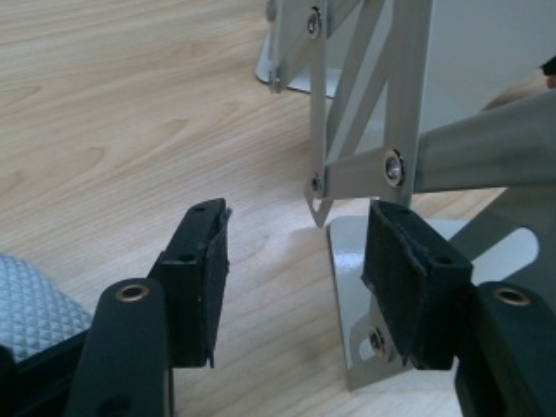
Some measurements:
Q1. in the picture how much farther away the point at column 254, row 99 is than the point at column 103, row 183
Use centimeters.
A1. about 4.9 cm

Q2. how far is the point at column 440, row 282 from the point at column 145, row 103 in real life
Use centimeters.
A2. about 20.8 cm

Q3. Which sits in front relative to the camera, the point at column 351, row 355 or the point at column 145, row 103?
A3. the point at column 351, row 355

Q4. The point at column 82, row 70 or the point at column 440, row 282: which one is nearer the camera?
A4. the point at column 440, row 282

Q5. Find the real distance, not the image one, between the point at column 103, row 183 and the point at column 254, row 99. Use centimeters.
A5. about 10.8 cm

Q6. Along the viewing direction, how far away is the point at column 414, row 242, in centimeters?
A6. about 8.2 cm

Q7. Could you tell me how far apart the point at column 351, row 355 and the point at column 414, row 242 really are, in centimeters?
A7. about 9.9 cm

